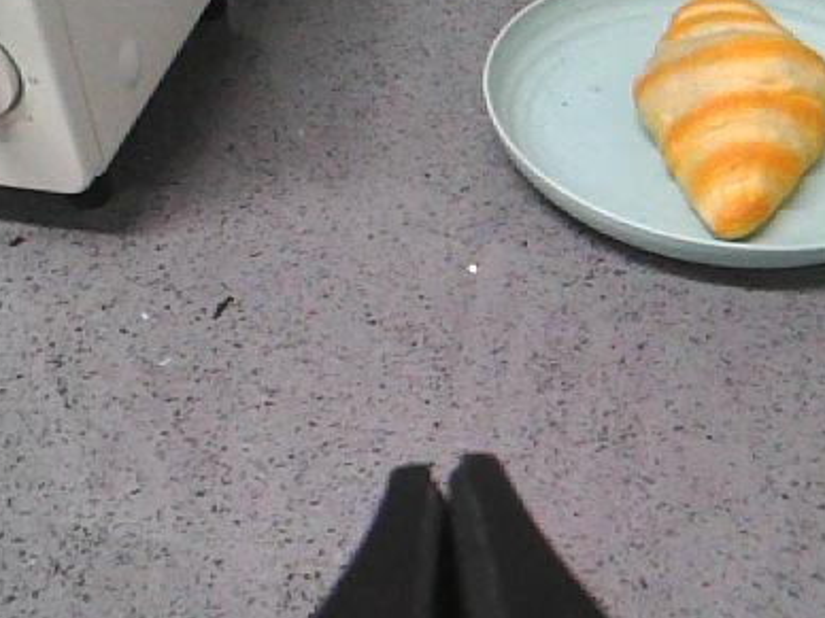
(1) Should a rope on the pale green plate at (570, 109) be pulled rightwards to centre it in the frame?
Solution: No.
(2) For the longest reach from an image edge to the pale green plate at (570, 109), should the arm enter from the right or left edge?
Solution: Left.
